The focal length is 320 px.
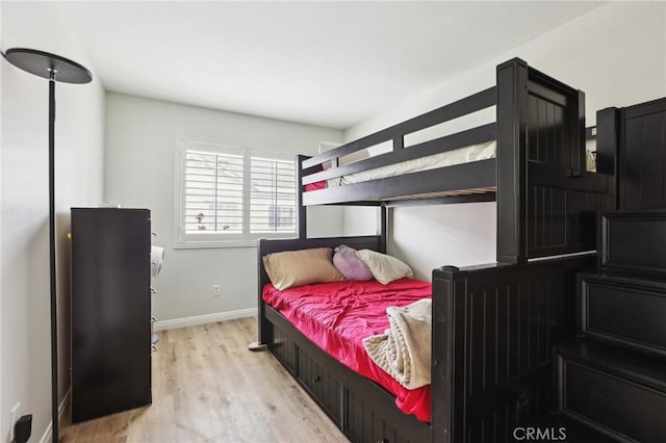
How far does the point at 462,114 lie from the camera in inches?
55.2

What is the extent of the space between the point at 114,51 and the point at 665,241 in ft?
11.3

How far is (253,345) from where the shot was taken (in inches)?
113

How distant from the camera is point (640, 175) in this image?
156 centimetres

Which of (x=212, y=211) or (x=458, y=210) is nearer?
(x=458, y=210)

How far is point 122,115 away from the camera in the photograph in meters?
3.17

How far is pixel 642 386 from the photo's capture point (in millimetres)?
1075

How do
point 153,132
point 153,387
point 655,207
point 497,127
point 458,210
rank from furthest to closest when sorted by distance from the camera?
1. point 153,132
2. point 458,210
3. point 153,387
4. point 655,207
5. point 497,127

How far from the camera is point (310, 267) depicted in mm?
2846

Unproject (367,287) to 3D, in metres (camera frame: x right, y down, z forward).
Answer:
(0.30, 0.56, 2.72)

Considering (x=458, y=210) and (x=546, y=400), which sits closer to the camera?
(x=546, y=400)

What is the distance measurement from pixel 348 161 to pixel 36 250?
7.05 feet

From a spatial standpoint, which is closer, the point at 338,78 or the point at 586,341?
the point at 586,341

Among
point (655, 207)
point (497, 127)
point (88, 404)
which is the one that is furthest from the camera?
point (88, 404)

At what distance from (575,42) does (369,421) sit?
8.38ft

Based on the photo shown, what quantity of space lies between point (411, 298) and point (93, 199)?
2708mm

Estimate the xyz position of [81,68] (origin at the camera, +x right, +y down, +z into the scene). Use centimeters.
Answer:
(-116, -71, 148)

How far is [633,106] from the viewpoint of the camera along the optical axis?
157cm

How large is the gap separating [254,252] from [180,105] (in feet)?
5.87

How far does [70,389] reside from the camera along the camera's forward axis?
6.47ft

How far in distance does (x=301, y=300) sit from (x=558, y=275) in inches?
61.9

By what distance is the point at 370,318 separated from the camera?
6.11 feet

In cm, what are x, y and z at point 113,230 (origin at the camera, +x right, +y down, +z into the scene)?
(-131, 5, 192)
